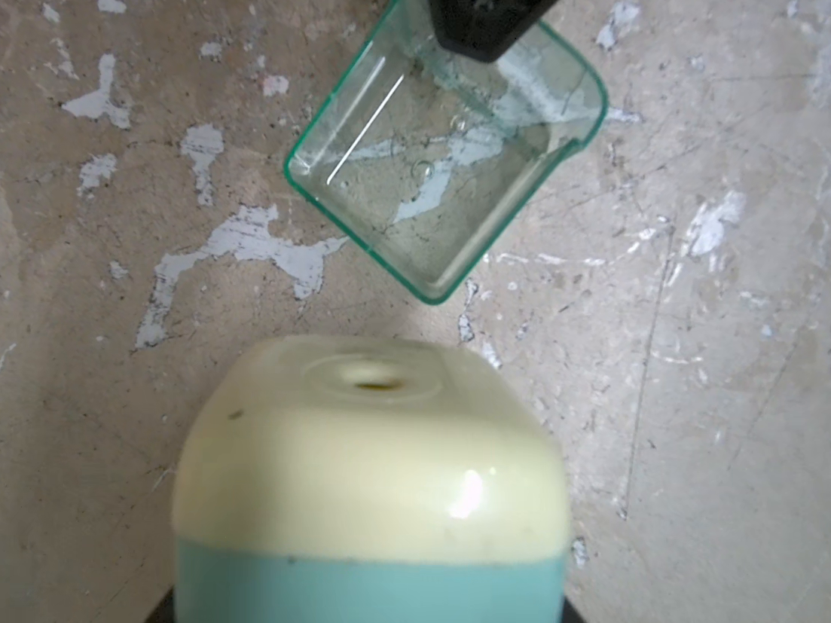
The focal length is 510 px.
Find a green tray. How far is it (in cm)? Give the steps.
Position in the image: (434, 140)
Endpoints: (360, 52), (526, 200)
Apparent size = sqrt((526 - 360)^2 + (200 - 52)^2) = 222 px
Physical size ≈ 6.3 cm
Distance from the camera = focal length * physical size / apparent size = 510 * 6.3 / 222 = 14.5 cm
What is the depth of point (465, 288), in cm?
14.7
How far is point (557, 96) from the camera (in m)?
0.142
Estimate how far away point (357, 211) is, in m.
0.149
